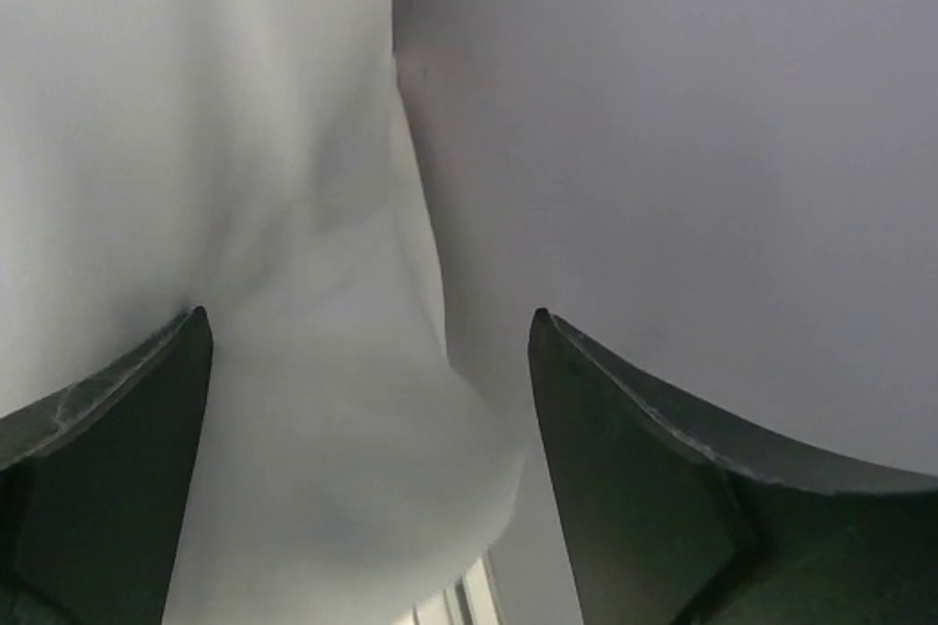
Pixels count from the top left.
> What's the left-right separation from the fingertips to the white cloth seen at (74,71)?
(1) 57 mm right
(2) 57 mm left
2
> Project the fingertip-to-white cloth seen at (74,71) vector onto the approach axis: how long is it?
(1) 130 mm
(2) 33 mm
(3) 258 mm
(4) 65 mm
2
